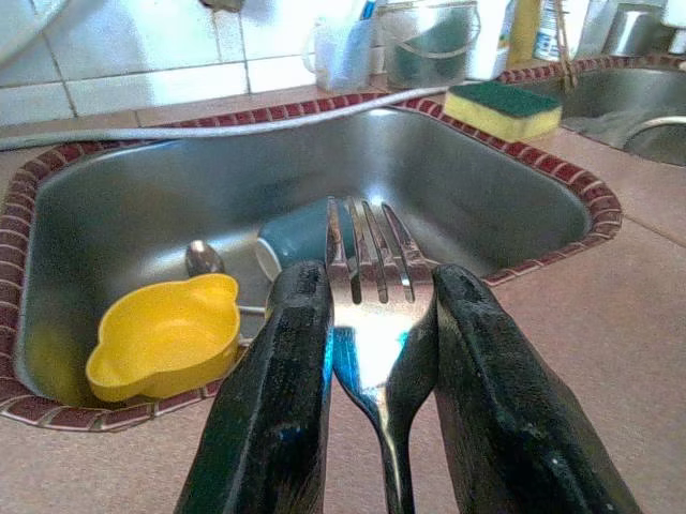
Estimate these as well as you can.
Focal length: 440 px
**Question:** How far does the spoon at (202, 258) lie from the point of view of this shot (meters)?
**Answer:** 0.473 meters

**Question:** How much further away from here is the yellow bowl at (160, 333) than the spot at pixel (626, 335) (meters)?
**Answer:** 0.141 meters

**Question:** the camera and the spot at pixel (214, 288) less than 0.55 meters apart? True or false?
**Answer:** true

